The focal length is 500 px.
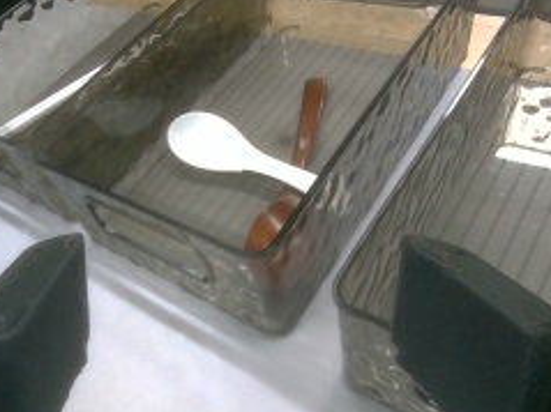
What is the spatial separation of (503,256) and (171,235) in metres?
0.169

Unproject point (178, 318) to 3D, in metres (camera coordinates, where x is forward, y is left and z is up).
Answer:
(0.271, 0.054, -0.063)

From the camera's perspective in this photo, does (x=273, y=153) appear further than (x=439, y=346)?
Yes

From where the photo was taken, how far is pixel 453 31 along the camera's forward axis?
0.320 m

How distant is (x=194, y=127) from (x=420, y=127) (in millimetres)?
144

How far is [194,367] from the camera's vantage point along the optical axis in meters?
0.252

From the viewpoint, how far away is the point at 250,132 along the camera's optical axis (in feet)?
1.183

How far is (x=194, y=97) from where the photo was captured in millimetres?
380

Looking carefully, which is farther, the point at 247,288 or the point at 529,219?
the point at 529,219

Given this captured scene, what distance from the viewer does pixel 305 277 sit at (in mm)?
246

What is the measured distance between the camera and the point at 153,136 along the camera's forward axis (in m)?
0.353

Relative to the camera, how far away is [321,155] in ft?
1.099

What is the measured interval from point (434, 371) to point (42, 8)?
0.439 metres

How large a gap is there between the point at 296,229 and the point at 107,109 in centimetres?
16.2

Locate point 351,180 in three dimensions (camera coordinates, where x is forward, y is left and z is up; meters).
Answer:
(0.256, -0.036, 0.012)

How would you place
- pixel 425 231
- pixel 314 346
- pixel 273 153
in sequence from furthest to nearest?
pixel 273 153
pixel 425 231
pixel 314 346

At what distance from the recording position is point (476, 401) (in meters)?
0.081

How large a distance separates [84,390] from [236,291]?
0.333 feet

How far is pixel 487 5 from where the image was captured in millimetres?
348

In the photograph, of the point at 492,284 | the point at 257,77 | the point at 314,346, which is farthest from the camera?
the point at 257,77

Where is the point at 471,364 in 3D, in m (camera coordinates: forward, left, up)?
(0.082, -0.030, -0.025)

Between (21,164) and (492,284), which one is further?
(21,164)

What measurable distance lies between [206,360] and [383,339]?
0.108 m
